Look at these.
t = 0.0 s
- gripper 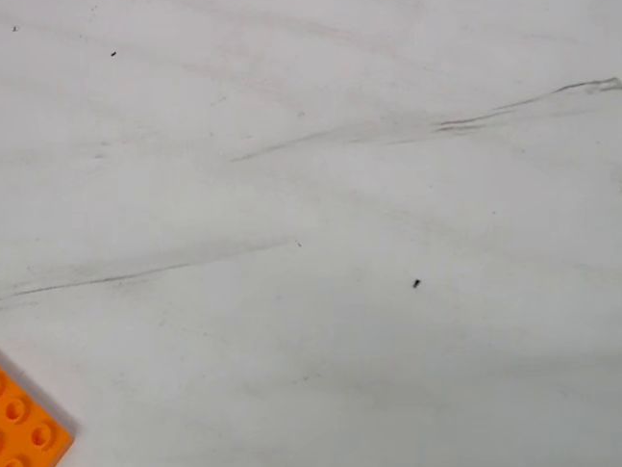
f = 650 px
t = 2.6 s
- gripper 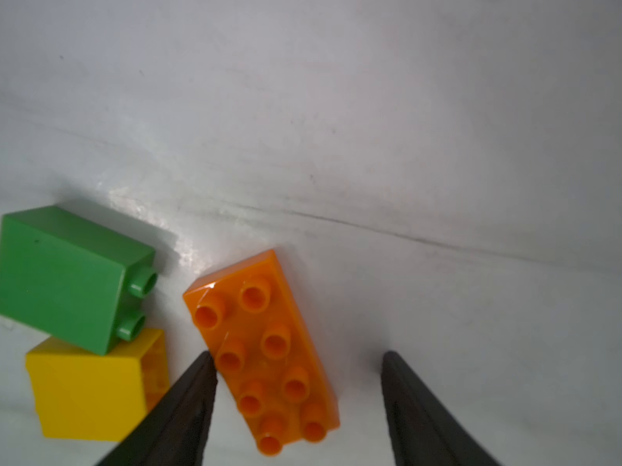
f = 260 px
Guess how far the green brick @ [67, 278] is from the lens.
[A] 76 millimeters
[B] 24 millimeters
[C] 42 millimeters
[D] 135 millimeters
[A]

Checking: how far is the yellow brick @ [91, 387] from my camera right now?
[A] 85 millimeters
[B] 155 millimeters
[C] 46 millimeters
[A]

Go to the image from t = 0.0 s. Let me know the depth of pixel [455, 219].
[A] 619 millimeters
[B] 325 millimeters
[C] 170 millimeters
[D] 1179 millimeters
[B]

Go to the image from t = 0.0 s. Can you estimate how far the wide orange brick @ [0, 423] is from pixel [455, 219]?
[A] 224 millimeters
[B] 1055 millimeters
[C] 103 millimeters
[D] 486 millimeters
[A]

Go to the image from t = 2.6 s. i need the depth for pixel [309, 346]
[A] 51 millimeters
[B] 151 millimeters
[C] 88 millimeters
[C]

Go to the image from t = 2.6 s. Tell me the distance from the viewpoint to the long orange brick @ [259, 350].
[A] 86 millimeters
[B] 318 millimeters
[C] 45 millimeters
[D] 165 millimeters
[A]

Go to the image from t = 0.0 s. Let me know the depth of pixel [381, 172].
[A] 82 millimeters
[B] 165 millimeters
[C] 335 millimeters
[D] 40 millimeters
[C]

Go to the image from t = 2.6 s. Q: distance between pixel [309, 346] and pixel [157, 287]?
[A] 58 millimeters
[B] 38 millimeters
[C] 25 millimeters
[A]

